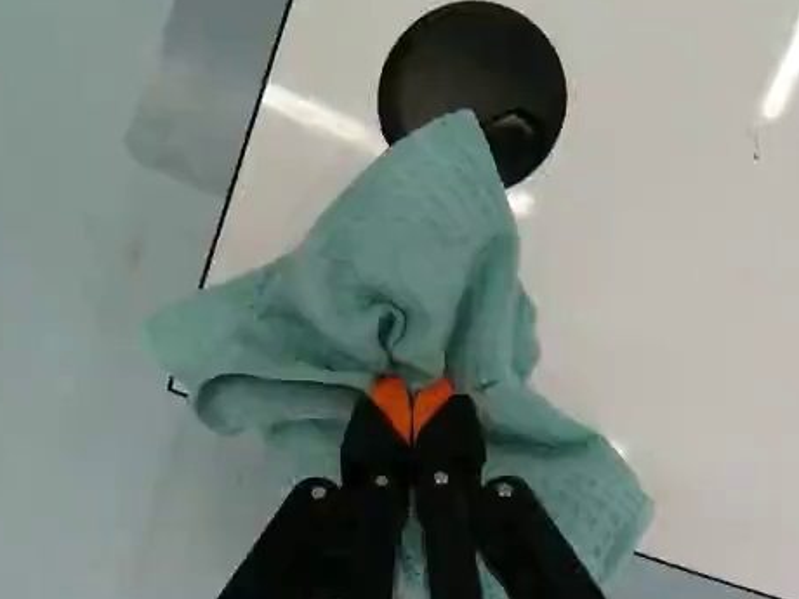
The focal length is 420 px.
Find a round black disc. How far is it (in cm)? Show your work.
Position in the image: (445, 59)
Endpoints: (389, 54), (564, 117)
Size in the image = sqrt((564 - 389)**2 + (117 - 54)**2) = 186 px
True size ~ 8.9 cm
Depth = focal length * true size / size in the image = 420 * 8.9 / 186 = 20.1 cm
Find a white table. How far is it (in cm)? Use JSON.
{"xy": [739, 332], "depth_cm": 21.2}
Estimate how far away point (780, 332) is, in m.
0.212
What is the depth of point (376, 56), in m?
0.200
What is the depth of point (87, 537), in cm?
104.5
